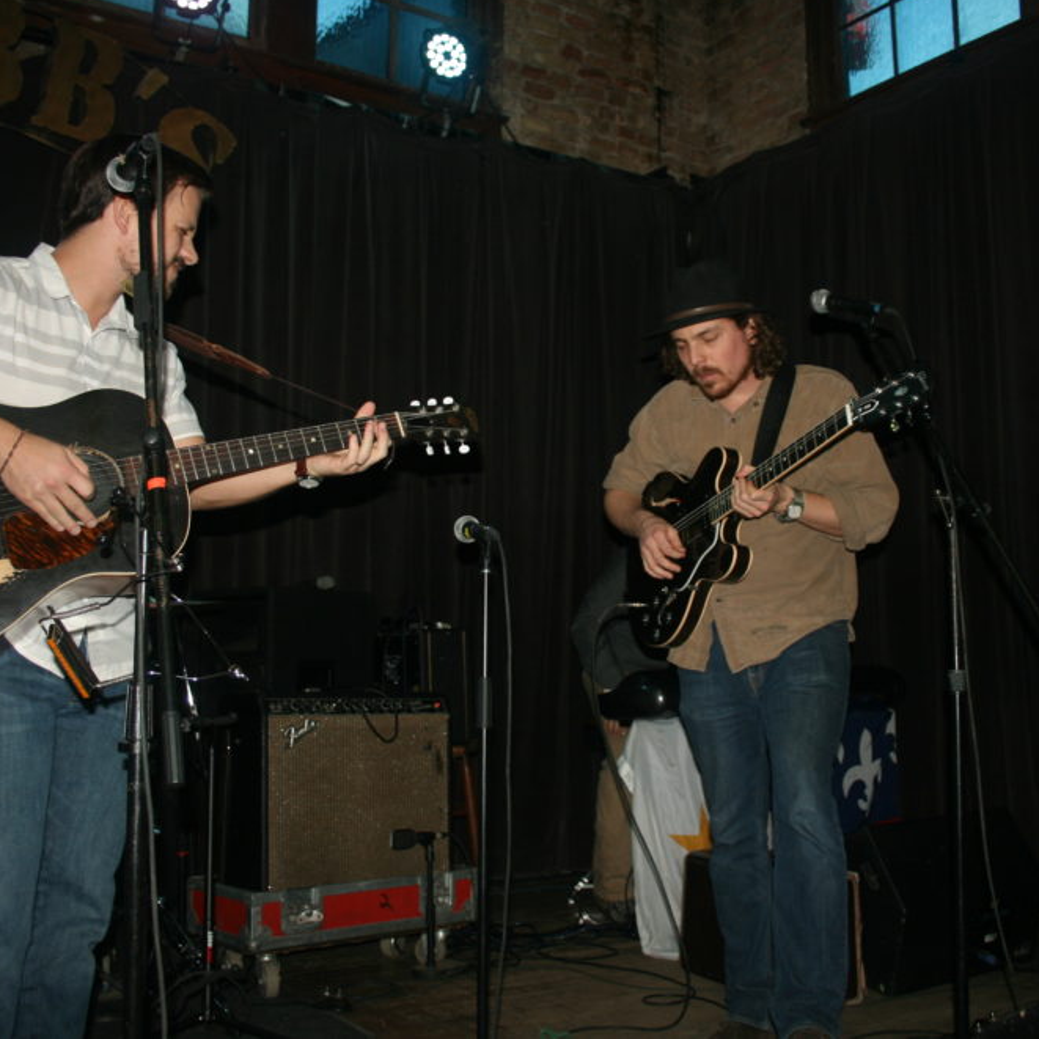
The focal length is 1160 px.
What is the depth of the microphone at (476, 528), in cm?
263.1
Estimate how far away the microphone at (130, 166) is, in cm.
194.0
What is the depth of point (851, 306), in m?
2.740
